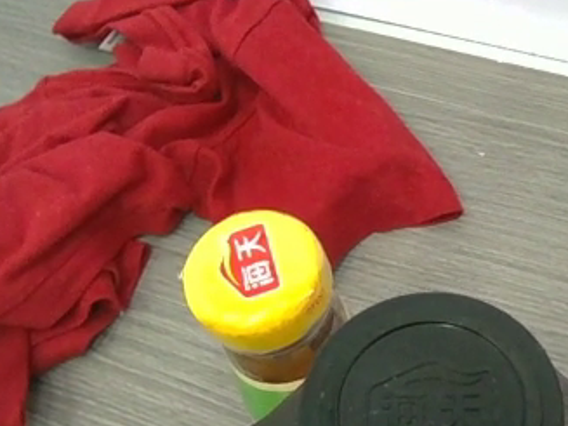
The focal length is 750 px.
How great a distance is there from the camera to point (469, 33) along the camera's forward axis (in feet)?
1.54

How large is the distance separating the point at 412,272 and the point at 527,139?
4.15 inches

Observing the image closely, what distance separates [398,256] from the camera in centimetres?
38.9

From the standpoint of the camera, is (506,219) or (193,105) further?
(193,105)

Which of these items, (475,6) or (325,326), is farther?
(475,6)

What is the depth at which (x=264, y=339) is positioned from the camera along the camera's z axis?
0.565 feet

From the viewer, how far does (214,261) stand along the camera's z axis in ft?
0.59

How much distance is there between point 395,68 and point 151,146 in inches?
5.91

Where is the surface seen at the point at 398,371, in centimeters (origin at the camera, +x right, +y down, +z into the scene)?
(1.4, 2.0, 9.2)

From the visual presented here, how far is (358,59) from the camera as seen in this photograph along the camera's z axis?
1.571 feet

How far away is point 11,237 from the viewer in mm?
396

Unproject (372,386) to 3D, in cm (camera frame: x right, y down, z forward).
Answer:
(1.1, 2.2, 9.2)

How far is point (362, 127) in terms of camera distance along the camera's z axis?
410 mm

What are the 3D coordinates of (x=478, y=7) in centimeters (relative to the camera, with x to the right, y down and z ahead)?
(12.0, -12.6, 46.1)

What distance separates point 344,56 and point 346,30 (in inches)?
0.89

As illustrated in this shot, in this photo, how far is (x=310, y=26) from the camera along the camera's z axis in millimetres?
466

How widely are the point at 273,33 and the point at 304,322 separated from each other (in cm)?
31.3

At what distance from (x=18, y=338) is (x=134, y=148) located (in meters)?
0.11

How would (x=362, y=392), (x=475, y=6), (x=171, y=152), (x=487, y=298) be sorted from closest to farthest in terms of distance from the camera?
(x=362, y=392) → (x=487, y=298) → (x=171, y=152) → (x=475, y=6)

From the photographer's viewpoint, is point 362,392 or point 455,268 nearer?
point 362,392

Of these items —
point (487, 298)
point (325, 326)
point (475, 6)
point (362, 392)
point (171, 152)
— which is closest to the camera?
point (362, 392)

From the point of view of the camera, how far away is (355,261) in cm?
39.4

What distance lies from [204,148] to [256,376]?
0.841 feet
